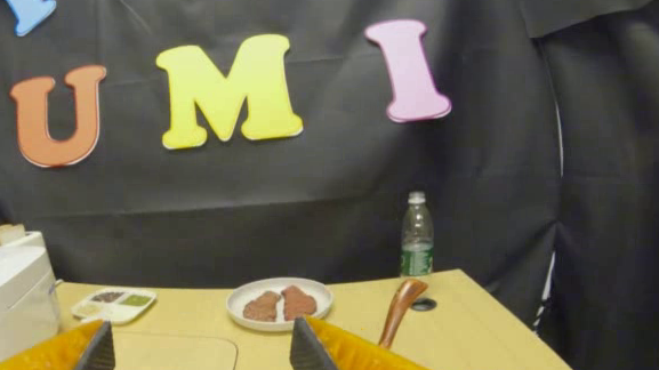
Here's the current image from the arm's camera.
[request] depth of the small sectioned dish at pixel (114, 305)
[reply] 62 centimetres
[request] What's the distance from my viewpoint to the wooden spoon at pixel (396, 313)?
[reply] 39 centimetres
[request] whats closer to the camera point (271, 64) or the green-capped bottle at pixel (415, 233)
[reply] the green-capped bottle at pixel (415, 233)
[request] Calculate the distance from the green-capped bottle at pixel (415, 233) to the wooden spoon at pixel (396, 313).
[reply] 31 centimetres
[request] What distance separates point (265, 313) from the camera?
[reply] 65 centimetres
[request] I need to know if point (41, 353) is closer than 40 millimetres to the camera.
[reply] no
